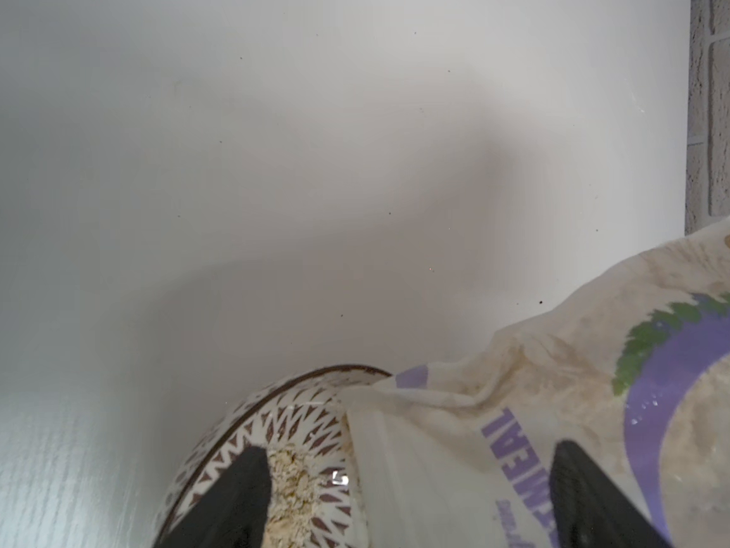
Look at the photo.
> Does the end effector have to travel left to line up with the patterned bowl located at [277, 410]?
yes
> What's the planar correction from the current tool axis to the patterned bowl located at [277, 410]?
Left 0.046m, down 0.032m.
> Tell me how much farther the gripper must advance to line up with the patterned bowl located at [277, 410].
About 0.037m.
